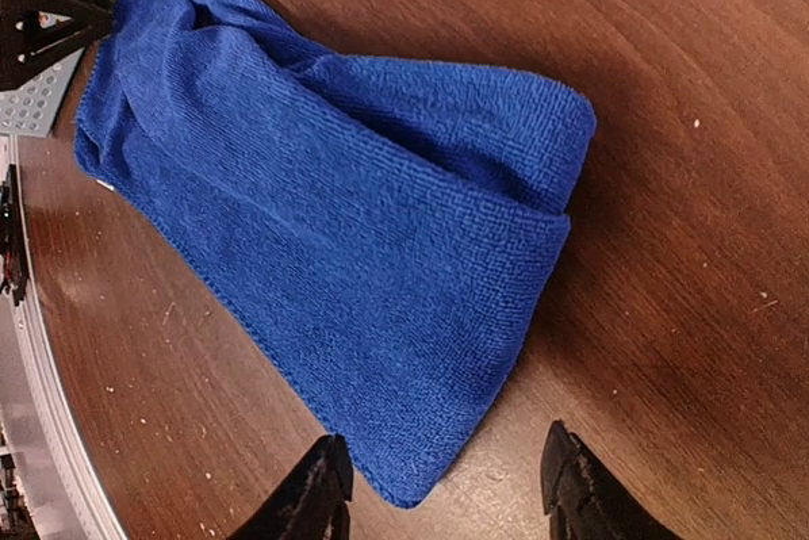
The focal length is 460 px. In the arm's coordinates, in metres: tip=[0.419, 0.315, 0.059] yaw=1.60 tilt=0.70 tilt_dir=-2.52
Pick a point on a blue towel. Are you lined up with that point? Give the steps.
Blue towel: at (368, 205)
Going straight down, the gripper lands at: (505, 411)
Error right in the picture: about -0.029 m
Error up in the picture: about 0.062 m
Picture right, in the arm's axes = (cos(yaw), sin(yaw)) = (cos(1.60), sin(1.60)) = (-0.029, 1.000)
Picture up, in the arm's axes = (-sin(yaw), cos(yaw)) = (-1.000, -0.029)
Move = error right * picture right + error up * picture up = -0.029 * (-0.029, 1.000) + 0.062 * (-1.000, -0.029) = (-0.061, -0.031) m
Target = tip + move = (0.419, 0.315) + (-0.061, -0.031) = (0.358, 0.284) m
Length of the move = sqrt((-0.061)^2 + (-0.031)^2) = 0.068 m
Lined up (within 0.02 m)? 0.068 >= 0.02, so no
